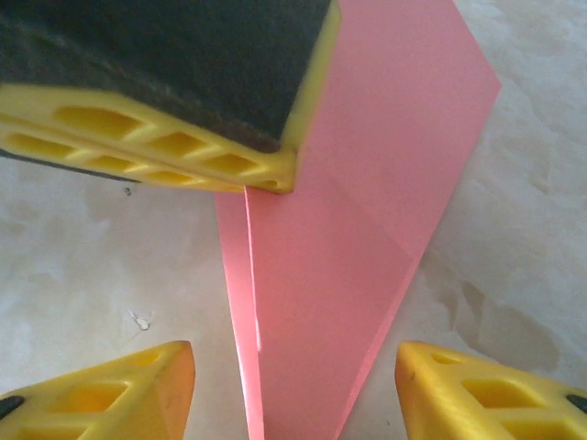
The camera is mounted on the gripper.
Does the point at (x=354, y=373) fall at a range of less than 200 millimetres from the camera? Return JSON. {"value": true}
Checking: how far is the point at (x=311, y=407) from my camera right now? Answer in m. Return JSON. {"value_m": 0.104}
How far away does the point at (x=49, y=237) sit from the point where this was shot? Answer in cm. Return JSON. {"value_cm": 13.7}
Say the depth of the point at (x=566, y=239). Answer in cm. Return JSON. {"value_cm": 15.2}
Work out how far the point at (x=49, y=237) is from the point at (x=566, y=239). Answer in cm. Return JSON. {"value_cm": 21.0}
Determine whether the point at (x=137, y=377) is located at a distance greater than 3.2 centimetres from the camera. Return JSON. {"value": true}
